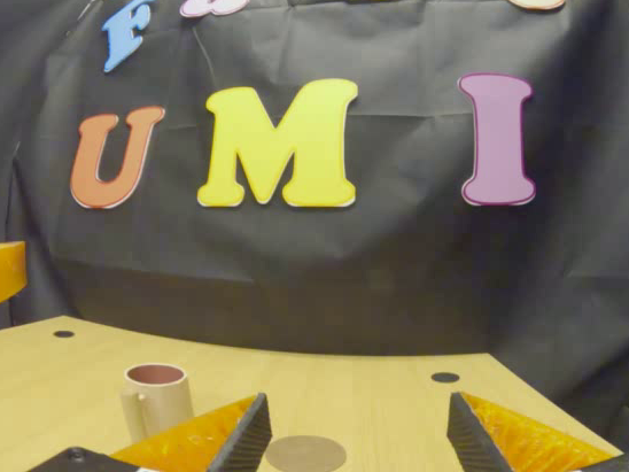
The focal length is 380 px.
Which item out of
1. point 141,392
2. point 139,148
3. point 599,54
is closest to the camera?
point 141,392

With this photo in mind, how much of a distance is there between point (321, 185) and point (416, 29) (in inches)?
19.81

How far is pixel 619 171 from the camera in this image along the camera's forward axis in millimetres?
567

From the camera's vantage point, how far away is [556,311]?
0.616m

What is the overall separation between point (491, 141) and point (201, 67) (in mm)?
761

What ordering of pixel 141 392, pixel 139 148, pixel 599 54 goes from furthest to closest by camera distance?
1. pixel 139 148
2. pixel 599 54
3. pixel 141 392

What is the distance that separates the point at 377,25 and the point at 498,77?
34.8 centimetres

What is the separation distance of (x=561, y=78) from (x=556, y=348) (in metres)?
0.673

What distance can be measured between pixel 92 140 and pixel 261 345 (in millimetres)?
826

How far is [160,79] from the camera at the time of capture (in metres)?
0.902

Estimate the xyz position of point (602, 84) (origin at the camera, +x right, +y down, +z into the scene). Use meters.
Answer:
(0.634, -0.400, 0.576)

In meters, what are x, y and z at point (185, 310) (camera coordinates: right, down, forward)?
(-0.293, 0.186, 0.777)

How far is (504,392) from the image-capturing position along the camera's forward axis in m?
0.488

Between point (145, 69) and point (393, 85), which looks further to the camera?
point (145, 69)

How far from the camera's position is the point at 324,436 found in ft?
1.300

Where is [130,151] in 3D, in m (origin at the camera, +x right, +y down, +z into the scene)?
(-0.502, -0.253, 0.879)

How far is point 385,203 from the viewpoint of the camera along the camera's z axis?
70.0 centimetres

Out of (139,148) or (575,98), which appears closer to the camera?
(575,98)

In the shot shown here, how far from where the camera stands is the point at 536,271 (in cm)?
63.7

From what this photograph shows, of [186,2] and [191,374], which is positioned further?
[186,2]

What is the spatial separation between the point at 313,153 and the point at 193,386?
1.824 ft

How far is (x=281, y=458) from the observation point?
1.123 feet

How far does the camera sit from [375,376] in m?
0.612
